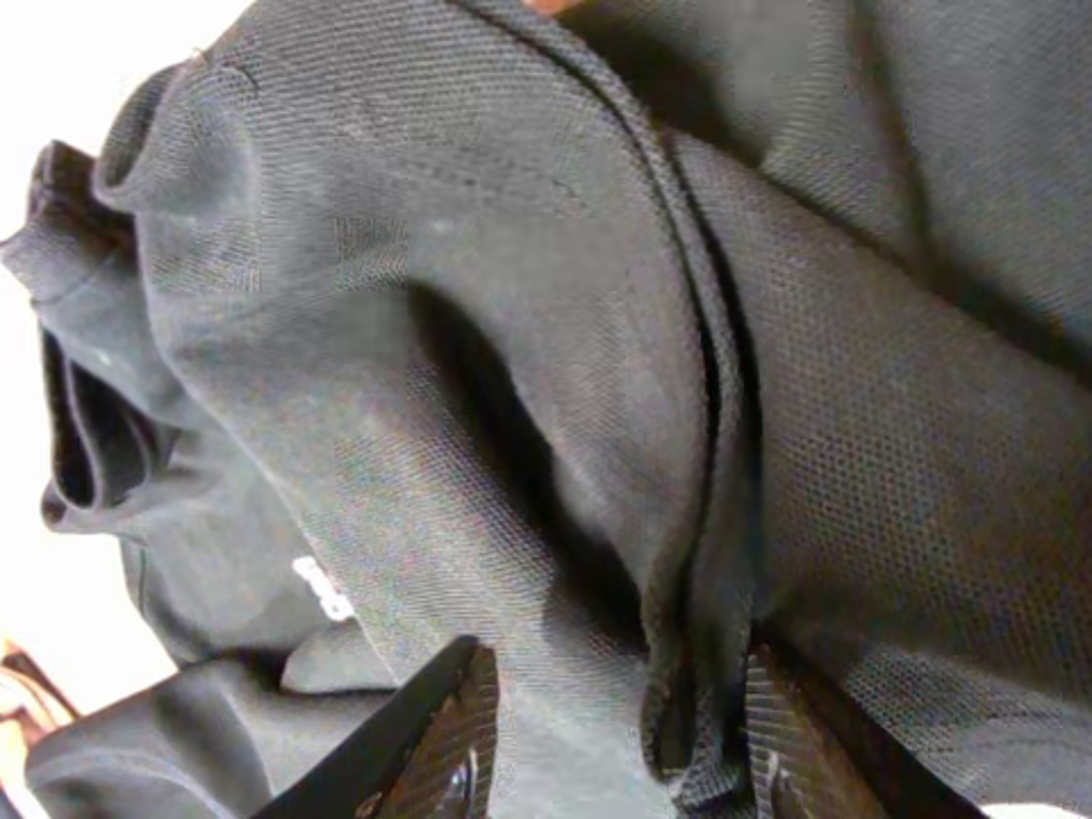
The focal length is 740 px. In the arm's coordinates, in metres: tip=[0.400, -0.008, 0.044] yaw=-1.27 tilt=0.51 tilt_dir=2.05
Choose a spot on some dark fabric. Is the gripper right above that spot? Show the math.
Dark fabric: at (713, 319)
Going straight down, the gripper lands at: (648, 633)
Gap right in the image ≈ 0.003 m
Gap up in the image ≈ 0.043 m
Image right, in the arm's axes = (cos(yaw), sin(yaw)) = (cos(-1.27), sin(-1.27)) = (0.296, -0.955)
Image up, in the arm's axes = (-sin(yaw), cos(yaw)) = (0.955, 0.296)
Move = gap right × image right + gap up × image up = 0.003 × (0.296, -0.955) + 0.043 × (0.955, 0.296) = (0.042, 0.010) m
Target = tip + move = (0.400, -0.008) + (0.042, 0.010) = (0.442, 0.002) m
Length of the move = √(0.042² + 0.010²) = 0.043 m
Lined up (within 0.02 m)? 0.043 ≥ 0.02, so no
